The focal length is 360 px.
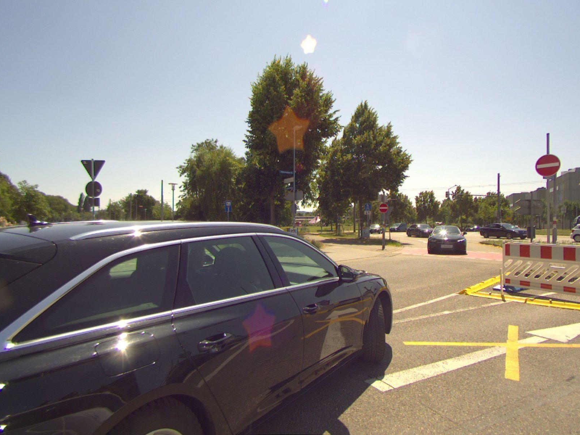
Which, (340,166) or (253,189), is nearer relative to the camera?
(253,189)

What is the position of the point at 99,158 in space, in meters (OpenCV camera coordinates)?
(-7.12, -2.11, 13.35)

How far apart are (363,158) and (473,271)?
844 inches

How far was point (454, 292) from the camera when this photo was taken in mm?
7495

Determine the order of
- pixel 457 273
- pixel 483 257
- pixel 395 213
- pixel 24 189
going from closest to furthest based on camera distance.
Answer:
pixel 457 273 < pixel 483 257 < pixel 24 189 < pixel 395 213

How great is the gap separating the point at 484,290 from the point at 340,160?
24.4 metres

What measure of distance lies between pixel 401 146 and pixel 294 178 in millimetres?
15451

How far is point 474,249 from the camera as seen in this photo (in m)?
18.9

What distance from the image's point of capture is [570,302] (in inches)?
267

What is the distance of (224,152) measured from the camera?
42820mm

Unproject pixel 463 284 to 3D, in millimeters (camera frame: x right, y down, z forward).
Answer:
(4127, 1513, 8469)

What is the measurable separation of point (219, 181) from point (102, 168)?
28.8 metres

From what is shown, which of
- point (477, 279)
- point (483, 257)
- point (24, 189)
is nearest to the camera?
point (477, 279)

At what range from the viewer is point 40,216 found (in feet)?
135

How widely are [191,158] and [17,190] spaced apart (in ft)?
61.4

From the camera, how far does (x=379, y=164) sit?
101 ft

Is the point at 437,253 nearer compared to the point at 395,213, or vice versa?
the point at 437,253

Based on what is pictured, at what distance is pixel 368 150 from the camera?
30555 millimetres

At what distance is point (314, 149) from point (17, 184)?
34.7 meters

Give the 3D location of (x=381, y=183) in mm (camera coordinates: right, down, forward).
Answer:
(7515, -2659, 29420)

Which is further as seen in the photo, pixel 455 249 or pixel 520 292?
pixel 455 249

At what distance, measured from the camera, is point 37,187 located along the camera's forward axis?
40.0 meters

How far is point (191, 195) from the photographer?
47362 millimetres
